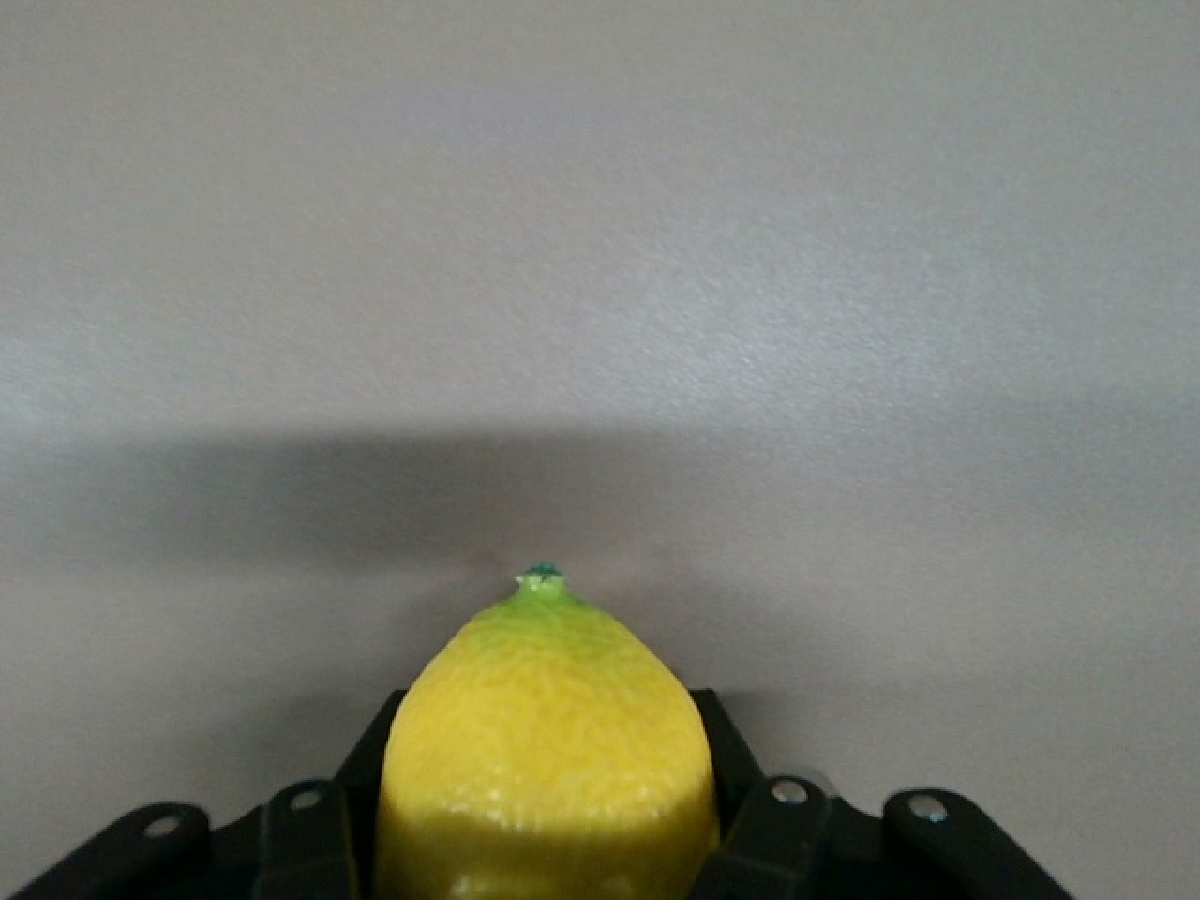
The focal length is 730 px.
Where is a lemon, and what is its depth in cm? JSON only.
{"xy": [548, 764], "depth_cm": 10.9}
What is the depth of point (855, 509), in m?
0.162
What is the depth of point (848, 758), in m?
0.165
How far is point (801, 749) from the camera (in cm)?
16.5
